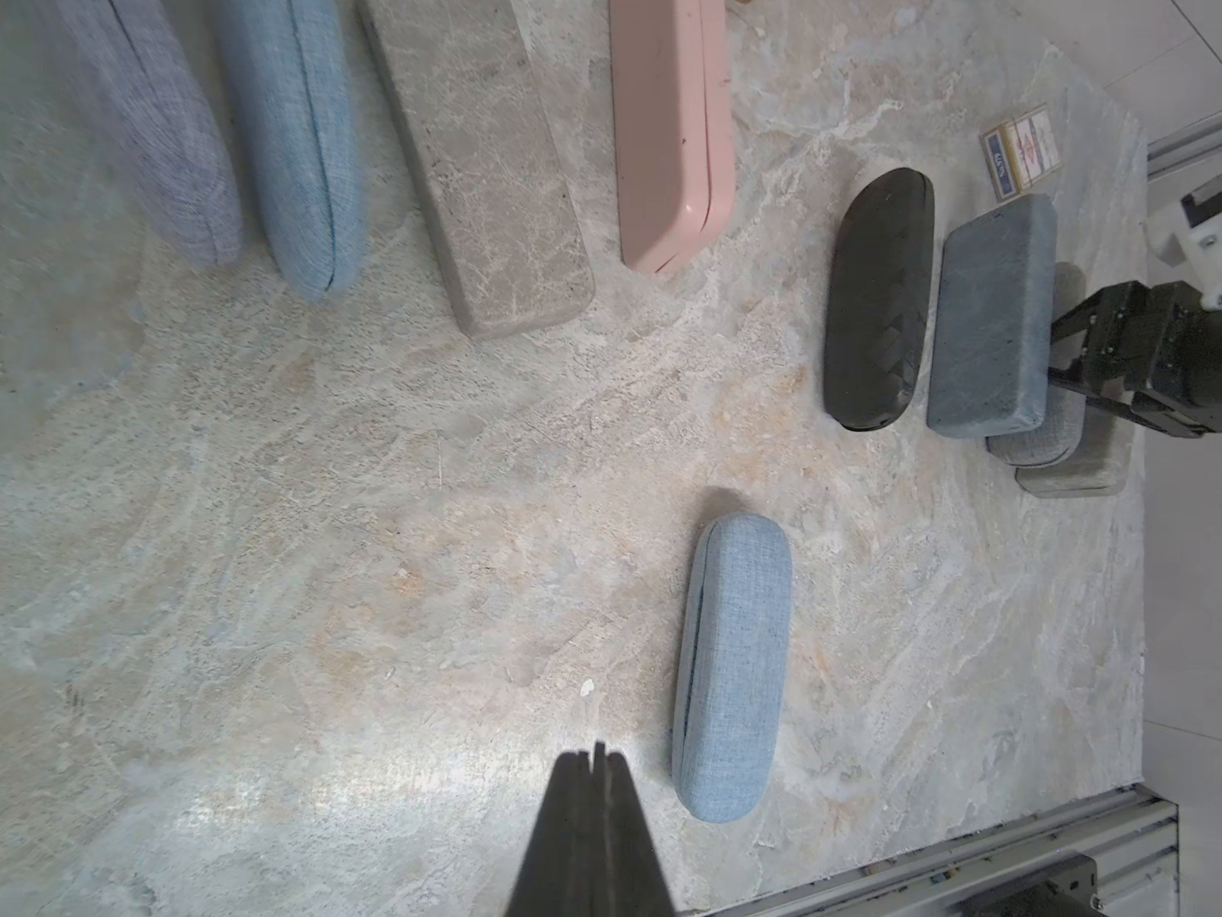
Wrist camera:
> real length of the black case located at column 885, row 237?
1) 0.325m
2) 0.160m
2)
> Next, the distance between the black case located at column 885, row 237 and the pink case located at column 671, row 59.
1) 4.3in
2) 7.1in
2)
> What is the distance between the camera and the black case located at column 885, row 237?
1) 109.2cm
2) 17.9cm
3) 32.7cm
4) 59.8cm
3)
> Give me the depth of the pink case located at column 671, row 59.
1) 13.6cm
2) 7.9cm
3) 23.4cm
3)
